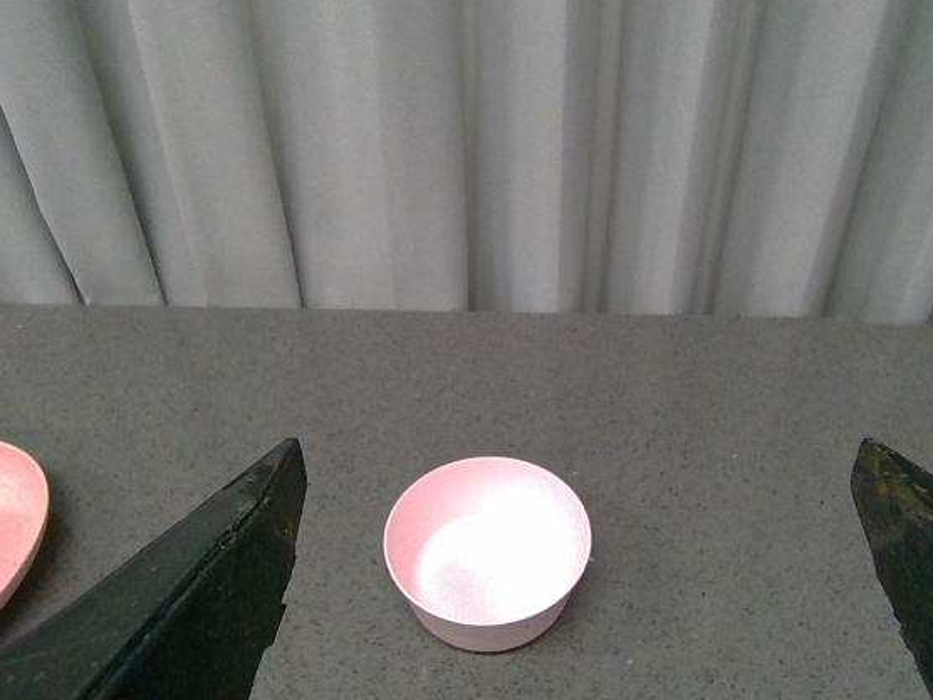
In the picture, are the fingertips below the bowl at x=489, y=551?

No

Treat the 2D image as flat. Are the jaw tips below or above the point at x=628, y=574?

Above

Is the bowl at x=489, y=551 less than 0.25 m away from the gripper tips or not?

No

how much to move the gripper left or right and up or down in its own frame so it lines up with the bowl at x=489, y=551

0.023 m left and 0.287 m down

